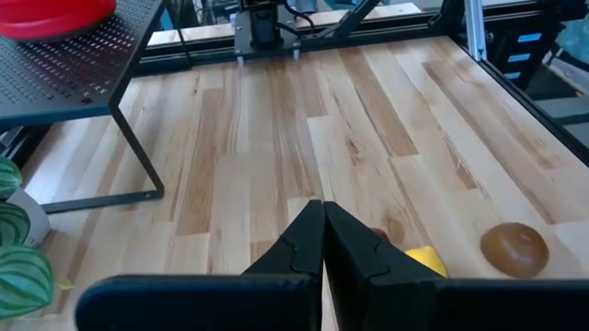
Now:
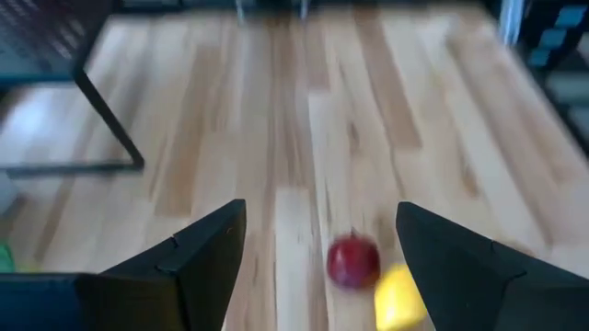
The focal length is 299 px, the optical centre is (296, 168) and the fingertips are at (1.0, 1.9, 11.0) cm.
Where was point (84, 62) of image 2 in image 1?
[118, 101]
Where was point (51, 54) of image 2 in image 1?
[91, 93]
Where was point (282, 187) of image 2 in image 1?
[292, 198]
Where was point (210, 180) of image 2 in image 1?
[225, 199]
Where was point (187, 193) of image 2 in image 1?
[205, 211]
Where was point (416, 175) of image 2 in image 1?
[415, 176]
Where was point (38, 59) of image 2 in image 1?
[80, 97]
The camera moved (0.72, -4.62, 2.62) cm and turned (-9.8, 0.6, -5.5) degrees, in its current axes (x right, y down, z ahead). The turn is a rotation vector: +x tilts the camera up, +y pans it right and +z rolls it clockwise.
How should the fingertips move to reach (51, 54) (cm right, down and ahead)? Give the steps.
Match in image 1: (91, 93)
Lens distortion: small
Without the rotation = (91, 93) rotated by (9.8, -0.6, 5.5) degrees = (84, 13)
Shift in y = 13 − 54 = -41 px
Pixels from centre = 13 − 168 = -155 px
Depth = (focal length × move down − pixels from centre × move ahead) ÷ shift = (299 × (-4.62) − (-155) × 2.62) ÷ (-41) = (-1381.38 − (-406.1)) ÷ (-41) = -975.28 ÷ (-41) = 23.8 cm
Right of the camera ≈ -19.8 cm
Down from the camera ≈ -9.2 cm
From the fingertips = (right, down, depth) − fingertips = (-19.8, -9.2, 23.8) − (1.0, 1.9, 11.0) = (-20.8, -11.1, 12.8) cm
Would closing now pinch that exact spot? no
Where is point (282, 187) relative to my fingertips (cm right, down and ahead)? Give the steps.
Match in image 1: (292, 198)
Lens distortion: small
Without the rotation = (292, 198) rotated by (9.8, -0.6, 5.5) degrees = (288, 146)
Shift in y = 146 − 187 = -41 px
Pixels from centre = 146 − 168 = -22 px
Depth = (focal length × move down − pixels from centre × move ahead) ÷ shift = (299 × (-4.62) − (-22) × 2.62) ÷ (-41) = (-1381.38 − (-57.64)) ÷ (-41) = -1323.74 ÷ (-41) = 32.3 cm
Right of the camera = (x − centre x) × depth ÷ focal length = (282 − 296) × 32.3 ÷ 299 = -1.5 cm
Down from the camera = (y − centre y) × depth ÷ focal length = (187 − 168) × 32.3 ÷ 299 = 2.1 cm
From the fingertips = (right, down, depth) − fingertips = (-1.5, 2.1, 32.3) − (1.0, 1.9, 11.0) = (-2.5, 0.2, 21.3) cm
Would closing now pinch that exact spot? no
